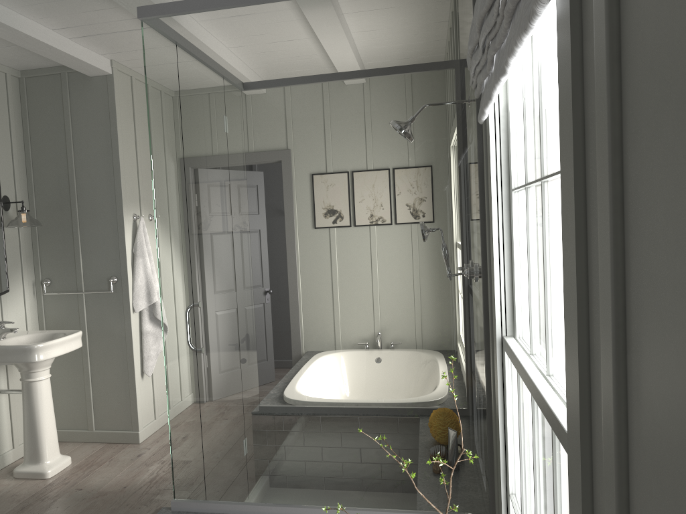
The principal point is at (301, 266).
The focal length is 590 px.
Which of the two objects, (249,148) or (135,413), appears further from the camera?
(135,413)

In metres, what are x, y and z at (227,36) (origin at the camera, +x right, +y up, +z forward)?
(-0.26, 0.82, 2.12)

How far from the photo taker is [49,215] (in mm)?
4396

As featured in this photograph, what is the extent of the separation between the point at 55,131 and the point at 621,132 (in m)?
4.38

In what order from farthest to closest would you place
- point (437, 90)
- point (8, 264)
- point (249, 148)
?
point (8, 264), point (249, 148), point (437, 90)

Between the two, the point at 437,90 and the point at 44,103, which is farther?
the point at 44,103

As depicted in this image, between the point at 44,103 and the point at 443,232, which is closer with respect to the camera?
the point at 443,232

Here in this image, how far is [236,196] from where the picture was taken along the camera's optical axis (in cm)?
215

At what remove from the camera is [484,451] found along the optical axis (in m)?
2.04

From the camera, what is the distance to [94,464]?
4.02 m

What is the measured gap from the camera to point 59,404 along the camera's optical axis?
449cm

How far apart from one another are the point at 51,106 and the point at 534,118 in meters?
3.91

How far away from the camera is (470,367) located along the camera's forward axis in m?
2.02

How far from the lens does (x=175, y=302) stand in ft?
7.33

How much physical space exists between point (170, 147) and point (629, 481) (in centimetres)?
189

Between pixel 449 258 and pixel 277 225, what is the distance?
24.0 inches

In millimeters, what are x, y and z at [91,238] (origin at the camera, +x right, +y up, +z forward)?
(-1538, 203, 4336)

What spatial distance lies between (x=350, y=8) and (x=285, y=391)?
4.49 ft

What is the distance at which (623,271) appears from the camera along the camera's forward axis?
614 millimetres

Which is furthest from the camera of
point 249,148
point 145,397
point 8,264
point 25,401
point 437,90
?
point 145,397

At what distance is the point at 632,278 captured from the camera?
59 cm

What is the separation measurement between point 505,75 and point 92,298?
12.4ft

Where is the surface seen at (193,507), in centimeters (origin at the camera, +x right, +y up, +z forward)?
(-41, -92, 226)
